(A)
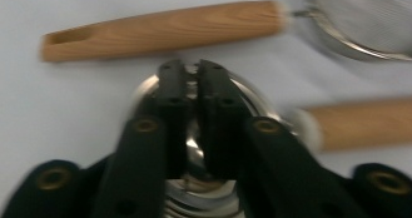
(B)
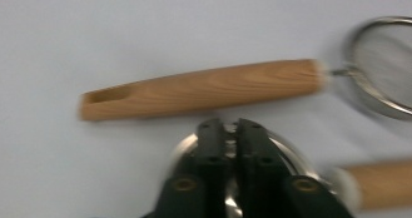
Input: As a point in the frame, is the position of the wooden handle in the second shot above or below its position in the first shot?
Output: below
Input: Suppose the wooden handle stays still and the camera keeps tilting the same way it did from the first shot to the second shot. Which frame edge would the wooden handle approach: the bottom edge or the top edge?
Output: the bottom edge
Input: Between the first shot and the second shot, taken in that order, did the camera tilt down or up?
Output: up
